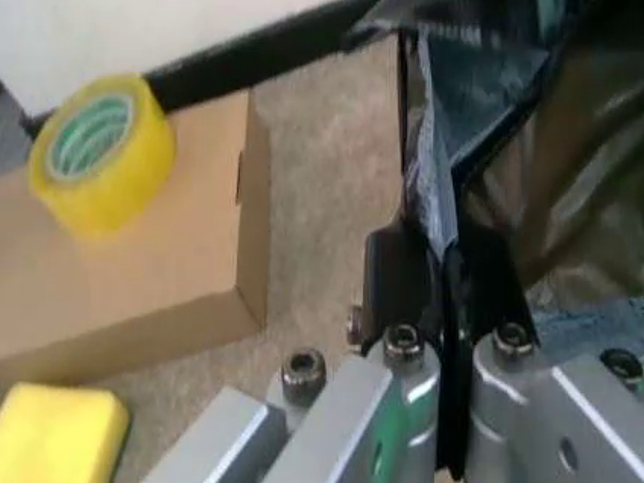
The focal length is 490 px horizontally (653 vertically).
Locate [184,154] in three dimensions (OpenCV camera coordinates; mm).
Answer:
(-130, -63, 489)

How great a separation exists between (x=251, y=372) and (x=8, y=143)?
50.8 cm

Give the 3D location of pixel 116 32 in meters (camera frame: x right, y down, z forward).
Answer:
(-0.223, -0.172, 0.560)

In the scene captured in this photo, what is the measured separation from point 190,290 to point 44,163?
0.183 meters

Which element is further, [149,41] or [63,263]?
[149,41]

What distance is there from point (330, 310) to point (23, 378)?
0.887 feet

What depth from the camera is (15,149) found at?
70.6 cm

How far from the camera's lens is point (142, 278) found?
432 mm

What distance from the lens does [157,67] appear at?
58.9 cm

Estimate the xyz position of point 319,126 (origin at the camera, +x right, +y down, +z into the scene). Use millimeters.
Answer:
(0, -93, 536)

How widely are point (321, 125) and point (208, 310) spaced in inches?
8.03

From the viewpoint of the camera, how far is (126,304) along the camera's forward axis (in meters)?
0.425

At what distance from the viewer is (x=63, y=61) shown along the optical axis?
0.580 meters

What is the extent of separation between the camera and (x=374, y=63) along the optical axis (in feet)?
1.826

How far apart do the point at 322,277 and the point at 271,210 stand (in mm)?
90

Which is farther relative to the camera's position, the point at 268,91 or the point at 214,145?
the point at 268,91

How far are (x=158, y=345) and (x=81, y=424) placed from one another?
7.0 centimetres

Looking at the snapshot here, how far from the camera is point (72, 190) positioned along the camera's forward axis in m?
0.449

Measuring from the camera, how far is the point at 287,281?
453 millimetres

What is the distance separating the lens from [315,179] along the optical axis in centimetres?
50.1
